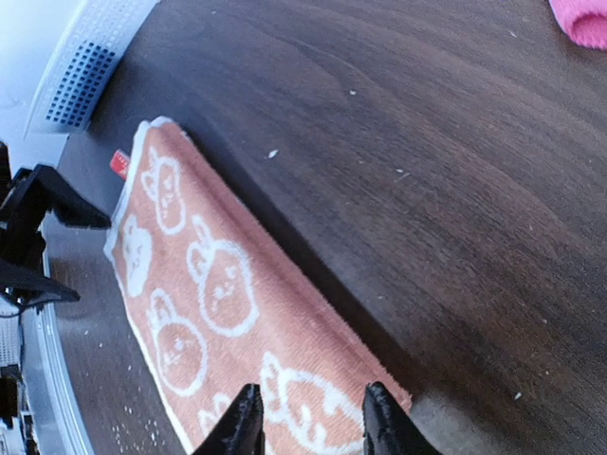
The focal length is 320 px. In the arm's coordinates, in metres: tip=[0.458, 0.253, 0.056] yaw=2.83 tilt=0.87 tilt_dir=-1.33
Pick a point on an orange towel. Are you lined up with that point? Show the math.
Orange towel: pixel (226, 315)
Spot straight below the gripper: (341, 386)
Gap right in the picture ≈ -0.062 m
Gap up in the picture ≈ 0.028 m
Picture right, in the arm's axes = (cos(yaw), sin(yaw)) = (cos(2.83), sin(2.83)) = (-0.952, 0.307)
Picture up, in the arm's axes = (-sin(yaw), cos(yaw)) = (-0.307, -0.952)
Move = gap right × picture right + gap up × picture up = -0.062 × (-0.952, 0.307) + 0.028 × (-0.307, -0.952) = (0.050, -0.046) m
Target = tip + move = (0.458, 0.253) + (0.050, -0.046) = (0.508, 0.207) m
Distance to move = √(0.050² + (-0.046)²) = 0.068 m
Lined up (within 0.02 m)? 0.068 ≥ 0.02, so no
